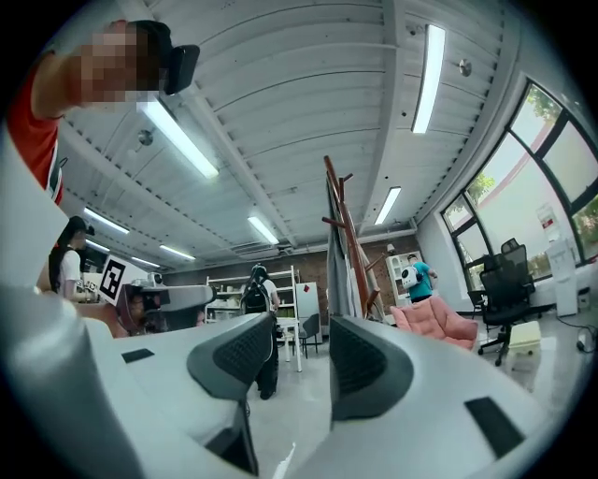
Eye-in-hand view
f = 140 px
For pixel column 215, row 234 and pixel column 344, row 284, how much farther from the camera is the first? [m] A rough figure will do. Roughly 3.0 metres.
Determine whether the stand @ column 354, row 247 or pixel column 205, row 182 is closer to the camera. The stand @ column 354, row 247.
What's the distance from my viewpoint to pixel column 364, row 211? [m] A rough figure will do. Roughly 3.1 metres.
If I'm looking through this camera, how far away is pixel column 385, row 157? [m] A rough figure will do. Roughly 1.7 metres.
